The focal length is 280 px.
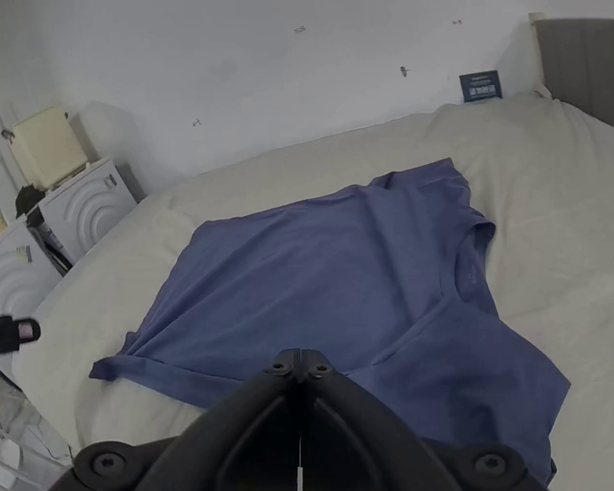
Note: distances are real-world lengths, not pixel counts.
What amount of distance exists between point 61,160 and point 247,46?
1269 mm

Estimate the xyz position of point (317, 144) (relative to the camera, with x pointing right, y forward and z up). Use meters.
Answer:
(0.041, 0.991, 0.377)

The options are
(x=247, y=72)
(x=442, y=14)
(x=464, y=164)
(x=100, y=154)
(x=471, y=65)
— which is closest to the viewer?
(x=464, y=164)

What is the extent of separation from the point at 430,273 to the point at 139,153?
167.3 centimetres

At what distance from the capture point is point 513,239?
313 mm

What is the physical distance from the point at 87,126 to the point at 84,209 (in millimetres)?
707

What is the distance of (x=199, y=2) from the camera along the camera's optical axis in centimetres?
82.8

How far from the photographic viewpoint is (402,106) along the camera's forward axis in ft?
3.238

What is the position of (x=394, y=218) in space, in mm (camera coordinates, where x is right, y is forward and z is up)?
(144, 441, 44)

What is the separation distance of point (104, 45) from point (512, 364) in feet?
6.381

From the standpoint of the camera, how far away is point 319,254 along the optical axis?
17.43 inches

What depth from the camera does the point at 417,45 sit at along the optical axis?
820mm

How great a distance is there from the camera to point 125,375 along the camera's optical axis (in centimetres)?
34.8

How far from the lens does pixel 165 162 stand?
1393mm

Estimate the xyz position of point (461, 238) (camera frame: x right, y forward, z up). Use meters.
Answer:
(0.216, 0.348, 0.008)

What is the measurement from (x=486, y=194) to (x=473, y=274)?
19.1 centimetres

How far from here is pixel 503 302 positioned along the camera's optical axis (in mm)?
259

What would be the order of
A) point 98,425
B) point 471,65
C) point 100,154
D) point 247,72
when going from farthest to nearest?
point 100,154, point 247,72, point 471,65, point 98,425

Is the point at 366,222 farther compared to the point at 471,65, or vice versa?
the point at 471,65

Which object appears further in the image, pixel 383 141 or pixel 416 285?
pixel 383 141

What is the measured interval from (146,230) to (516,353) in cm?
102.6

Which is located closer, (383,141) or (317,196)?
(317,196)

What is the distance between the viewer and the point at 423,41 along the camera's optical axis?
2.637ft
